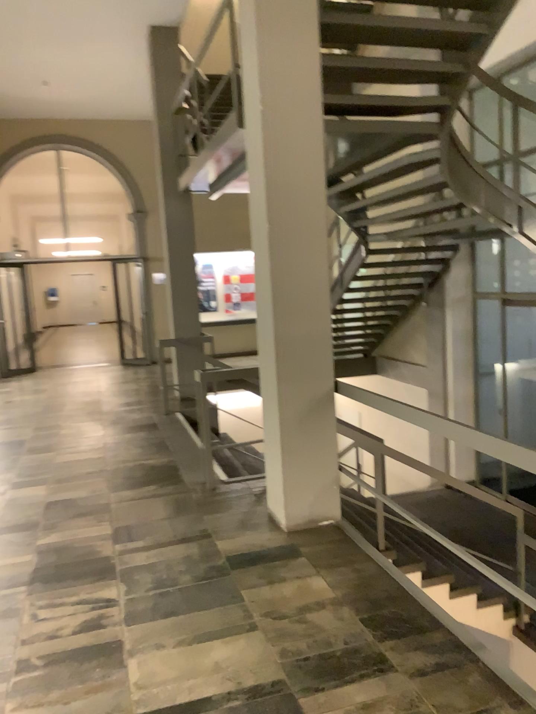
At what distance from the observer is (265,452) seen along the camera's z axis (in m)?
3.73

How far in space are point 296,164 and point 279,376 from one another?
1258 mm

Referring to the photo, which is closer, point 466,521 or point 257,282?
point 466,521

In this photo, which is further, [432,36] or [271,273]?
[432,36]

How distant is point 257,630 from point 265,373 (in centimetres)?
148

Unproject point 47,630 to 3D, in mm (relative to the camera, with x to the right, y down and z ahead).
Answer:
(-1003, 1287, 2729)

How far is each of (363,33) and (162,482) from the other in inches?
141

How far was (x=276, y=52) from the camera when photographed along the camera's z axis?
3363 mm

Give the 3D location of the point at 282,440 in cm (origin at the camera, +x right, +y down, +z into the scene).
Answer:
(9, 56, 363)

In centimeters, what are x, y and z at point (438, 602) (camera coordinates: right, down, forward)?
(76, 113, 266)

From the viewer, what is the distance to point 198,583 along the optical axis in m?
3.08

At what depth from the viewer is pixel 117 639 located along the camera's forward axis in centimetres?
262

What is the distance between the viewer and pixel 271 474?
370cm

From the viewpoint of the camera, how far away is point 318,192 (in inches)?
138

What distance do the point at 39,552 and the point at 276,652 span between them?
178cm

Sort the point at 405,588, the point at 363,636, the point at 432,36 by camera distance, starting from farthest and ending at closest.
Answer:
the point at 432,36, the point at 405,588, the point at 363,636

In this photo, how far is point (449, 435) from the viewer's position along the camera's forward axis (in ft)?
8.05

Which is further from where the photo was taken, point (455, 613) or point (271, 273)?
point (271, 273)

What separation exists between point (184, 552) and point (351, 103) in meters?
3.38

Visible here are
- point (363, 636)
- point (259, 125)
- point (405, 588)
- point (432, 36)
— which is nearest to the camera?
point (363, 636)

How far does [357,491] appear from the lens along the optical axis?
3637 millimetres

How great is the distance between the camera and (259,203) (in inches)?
136

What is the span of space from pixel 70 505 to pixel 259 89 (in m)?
3.07
